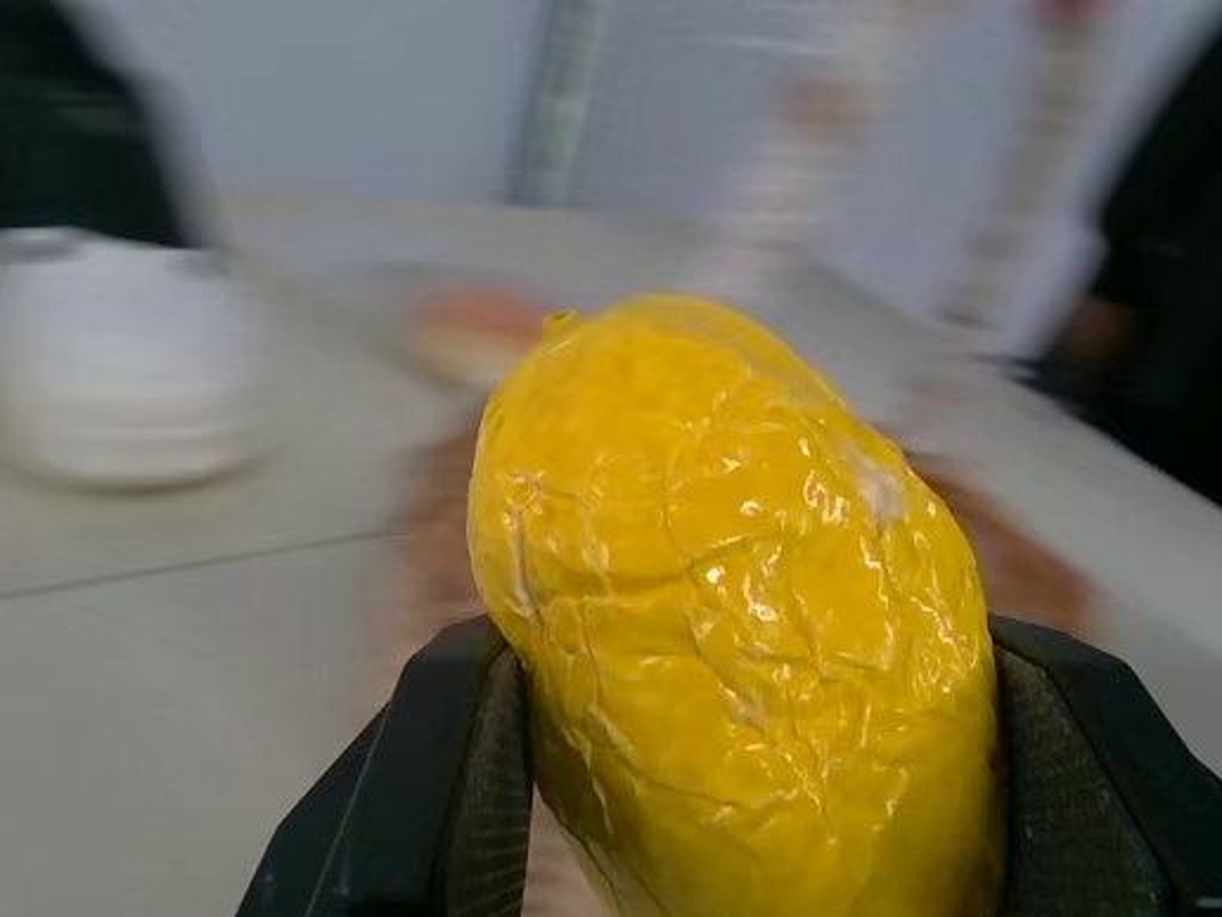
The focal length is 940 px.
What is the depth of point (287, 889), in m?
0.06
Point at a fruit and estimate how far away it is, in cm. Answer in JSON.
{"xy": [725, 662], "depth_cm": 7.6}
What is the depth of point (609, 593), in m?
0.08
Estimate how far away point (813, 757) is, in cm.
7.5
